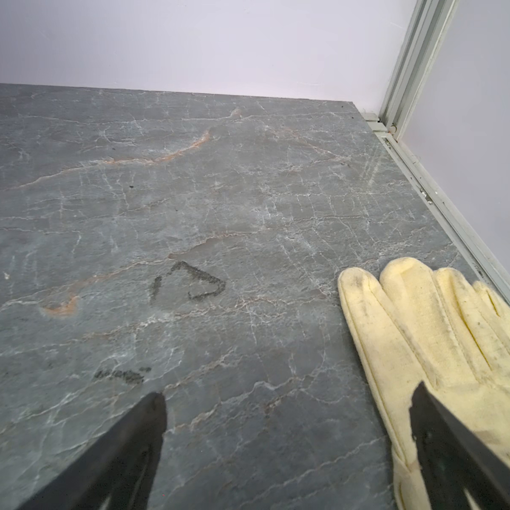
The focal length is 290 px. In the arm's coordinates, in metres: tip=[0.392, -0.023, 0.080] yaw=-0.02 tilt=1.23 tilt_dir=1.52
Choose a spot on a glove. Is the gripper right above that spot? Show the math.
Glove: at (471, 353)
Going straight down, the gripper lands at: (271, 453)
Error right in the image ≈ 0.125 m
Error up in the image ≈ 0.050 m
Image right, in the arm's axes = (cos(yaw), sin(yaw)) = (cos(-0.02), sin(-0.02)) = (1.000, -0.020)
Image up, in the arm's axes = (-sin(yaw), cos(yaw)) = (0.020, 1.000)
Move = error right × image right + error up × image up = 0.125 × (1.000, -0.020) + 0.050 × (0.020, 1.000) = (0.126, 0.048) m
Goal = tip + move = (0.392, -0.023) + (0.126, 0.048) = (0.518, 0.025) m
Distance to move = √(0.126² + 0.048²) = 0.135 m
Lined up (within 0.02 m)? 0.135 ≥ 0.02, so no
